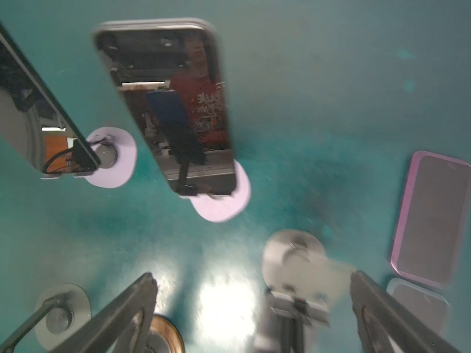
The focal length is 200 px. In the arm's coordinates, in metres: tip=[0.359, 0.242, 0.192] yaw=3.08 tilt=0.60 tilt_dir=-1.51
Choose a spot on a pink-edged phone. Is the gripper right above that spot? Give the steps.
Pink-edged phone: at (429, 232)
Going straight down, the gripper lands at: (255, 233)
Gap right in the picture ≈ 0.223 m
Gap up in the picture ≈ 0.006 m
Picture right, in the arm's axes = (cos(yaw), sin(yaw)) = (cos(3.08), sin(3.08)) = (-0.998, 0.062)
Picture up, in the arm's axes = (-sin(yaw), cos(yaw)) = (-0.062, -0.998)
Move = gap right · picture right + gap up · picture up = 0.223 · (-0.998, 0.062) + 0.006 · (-0.062, -0.998) = (-0.223, 0.008) m
Goal = tip + move = (0.359, 0.242) + (-0.223, 0.008) = (0.136, 0.250) m
Distance to move = √((-0.223)² + 0.008²) = 0.223 m
Lined up (within 0.02 m)? 0.223 ≥ 0.02, so no
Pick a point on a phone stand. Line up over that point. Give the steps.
Phone stand: at (115, 148)
Going straight down, the gripper lands at: (255, 233)
Gap right in the picture ≈ -0.206 m
Gap up in the picture ≈ 0.110 m
Picture right, in the arm's axes = (cos(yaw), sin(yaw)) = (cos(3.08), sin(3.08)) = (-0.998, 0.062)
Picture up, in the arm's axes = (-sin(yaw), cos(yaw)) = (-0.062, -0.998)
Move = gap right · picture right + gap up · picture up = -0.206 · (-0.998, 0.062) + 0.110 · (-0.062, -0.998) = (0.199, -0.123) m
Goal = tip + move = (0.359, 0.242) + (0.199, -0.123) = (0.558, 0.119) m
Distance to move = √(0.199² + (-0.123)²) = 0.234 m
Lined up to begin with (within 0.02 m)? 0.234 ≥ 0.02, so no
